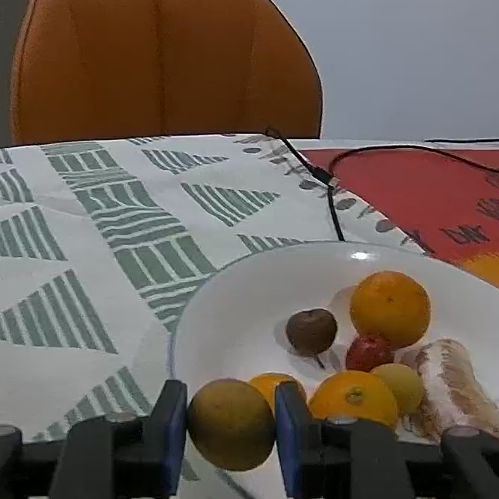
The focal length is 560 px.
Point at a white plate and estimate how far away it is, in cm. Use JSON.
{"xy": [485, 308], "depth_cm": 29.2}
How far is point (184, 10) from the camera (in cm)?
76.1
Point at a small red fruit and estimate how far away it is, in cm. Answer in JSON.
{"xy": [368, 353], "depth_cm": 26.1}
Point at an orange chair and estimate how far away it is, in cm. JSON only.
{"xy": [163, 56], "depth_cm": 76.9}
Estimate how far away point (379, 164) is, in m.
0.57
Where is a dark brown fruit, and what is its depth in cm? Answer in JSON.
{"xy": [311, 331], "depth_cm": 27.2}
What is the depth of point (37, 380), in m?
0.24
